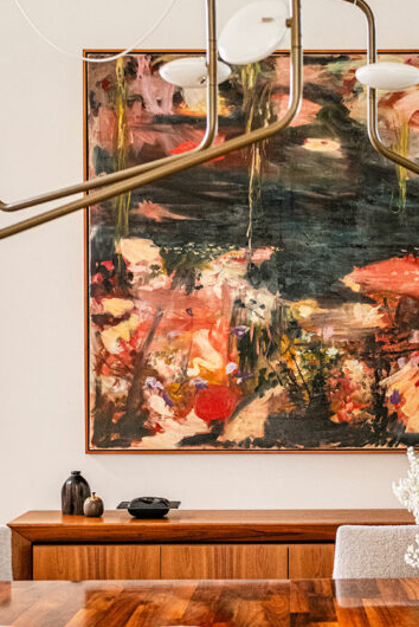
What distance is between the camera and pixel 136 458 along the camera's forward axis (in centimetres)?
513

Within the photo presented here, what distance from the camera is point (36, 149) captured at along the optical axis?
5254mm

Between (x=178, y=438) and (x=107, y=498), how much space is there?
0.41 m

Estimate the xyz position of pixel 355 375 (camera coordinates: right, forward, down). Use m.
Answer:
(0.64, 5.06, 0.27)

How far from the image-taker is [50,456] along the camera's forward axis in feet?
16.9

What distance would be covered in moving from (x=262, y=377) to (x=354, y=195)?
898 mm

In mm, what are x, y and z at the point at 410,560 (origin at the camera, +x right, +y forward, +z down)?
(491, 2792, 605)

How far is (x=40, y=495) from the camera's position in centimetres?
516

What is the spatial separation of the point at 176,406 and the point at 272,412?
42 centimetres

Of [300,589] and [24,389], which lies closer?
[300,589]

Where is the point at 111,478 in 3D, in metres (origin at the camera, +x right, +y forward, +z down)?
(-0.43, 5.14, 0.73)

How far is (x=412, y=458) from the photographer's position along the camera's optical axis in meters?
2.78

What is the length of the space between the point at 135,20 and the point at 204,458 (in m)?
1.95

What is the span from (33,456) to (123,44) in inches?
73.3

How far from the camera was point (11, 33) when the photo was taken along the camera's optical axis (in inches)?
208

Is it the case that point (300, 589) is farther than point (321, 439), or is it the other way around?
point (321, 439)

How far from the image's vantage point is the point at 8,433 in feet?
17.0

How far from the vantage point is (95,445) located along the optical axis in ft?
16.8

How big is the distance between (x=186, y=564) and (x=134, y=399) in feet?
2.87

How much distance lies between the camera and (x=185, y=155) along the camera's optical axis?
1.94m
